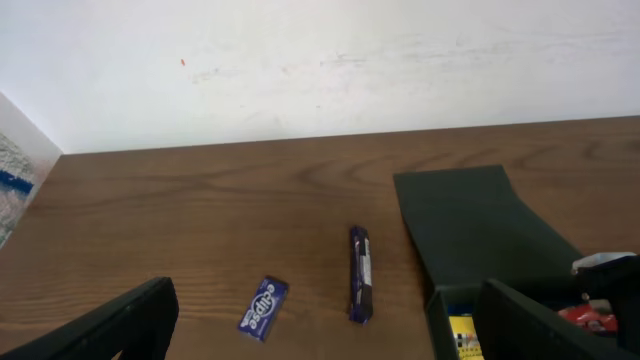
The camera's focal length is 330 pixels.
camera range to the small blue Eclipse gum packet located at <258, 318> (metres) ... 0.431
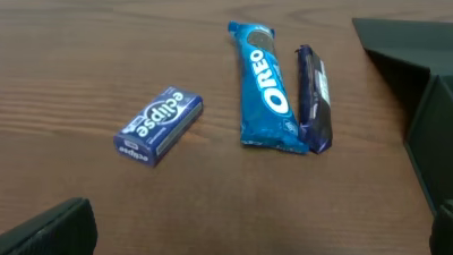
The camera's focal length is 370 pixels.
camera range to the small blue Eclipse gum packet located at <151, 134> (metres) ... 0.297
